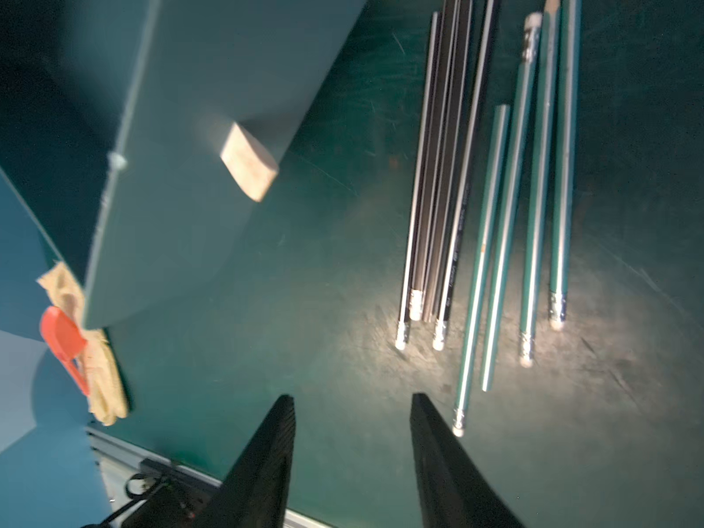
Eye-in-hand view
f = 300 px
Query: Find the distance between the spot at pixel column 441, row 135 and the camera. Use a full sentence.
Result: The camera's distance to the spot at pixel column 441, row 135 comes out to 17.0 cm.
Query: Estimate the camera's range to the spot at pixel column 226, row 402. Use a full sentence.
Result: From where the picture was taken, the spot at pixel column 226, row 402 is about 32.4 cm away.
Query: How much distance separates the camera from the spot at pixel column 567, row 462? Use a full sentence.
Result: The range from the camera to the spot at pixel column 567, row 462 is 17.4 cm.
Query: I need to know: is the spot at pixel column 253, row 453 nearer the camera than the spot at pixel column 391, row 372 is? Yes or no?
Result: Yes.
